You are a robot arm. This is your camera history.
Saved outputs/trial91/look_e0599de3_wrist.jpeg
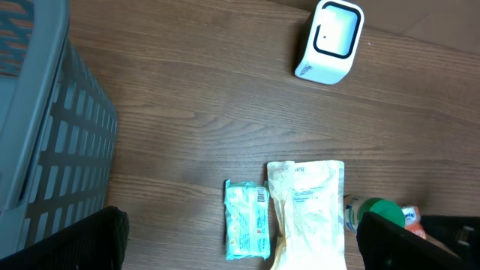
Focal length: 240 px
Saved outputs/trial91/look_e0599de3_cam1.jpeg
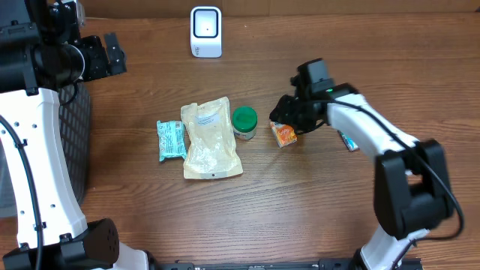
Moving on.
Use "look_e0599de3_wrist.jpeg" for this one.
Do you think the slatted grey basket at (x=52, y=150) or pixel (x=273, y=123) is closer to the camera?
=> The slatted grey basket at (x=52, y=150).
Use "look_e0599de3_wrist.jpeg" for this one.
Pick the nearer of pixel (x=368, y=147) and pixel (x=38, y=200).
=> Pixel (x=38, y=200).
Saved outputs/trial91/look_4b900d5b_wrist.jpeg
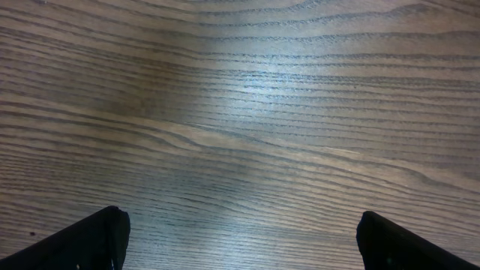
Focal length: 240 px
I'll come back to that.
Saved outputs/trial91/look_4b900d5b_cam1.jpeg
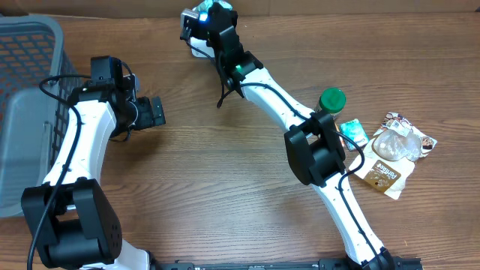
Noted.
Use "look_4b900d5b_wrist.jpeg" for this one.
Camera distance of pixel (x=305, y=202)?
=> ~0.200 metres.
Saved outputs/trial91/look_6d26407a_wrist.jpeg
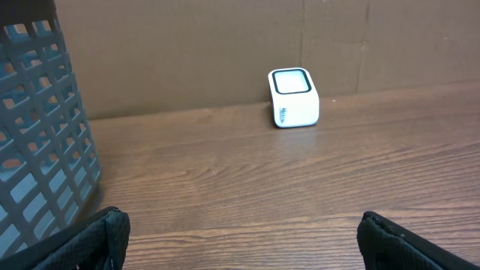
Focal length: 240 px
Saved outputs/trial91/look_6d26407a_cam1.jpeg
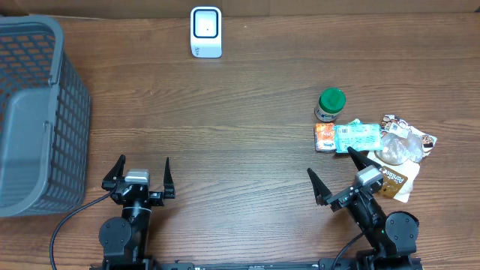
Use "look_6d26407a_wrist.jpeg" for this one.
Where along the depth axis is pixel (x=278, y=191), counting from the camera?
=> ~0.346 metres.
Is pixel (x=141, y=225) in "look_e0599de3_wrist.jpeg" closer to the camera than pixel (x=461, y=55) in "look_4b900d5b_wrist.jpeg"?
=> No.
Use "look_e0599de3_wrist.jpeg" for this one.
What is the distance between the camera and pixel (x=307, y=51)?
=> ~0.416 metres.
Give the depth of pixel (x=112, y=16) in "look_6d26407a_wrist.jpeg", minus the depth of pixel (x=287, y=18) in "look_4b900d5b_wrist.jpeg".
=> 0.370 metres.
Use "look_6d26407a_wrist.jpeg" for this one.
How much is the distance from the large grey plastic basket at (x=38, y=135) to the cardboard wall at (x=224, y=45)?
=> ~0.431 metres.
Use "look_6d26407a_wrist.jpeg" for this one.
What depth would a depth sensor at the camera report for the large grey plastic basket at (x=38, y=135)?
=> ~0.225 metres.
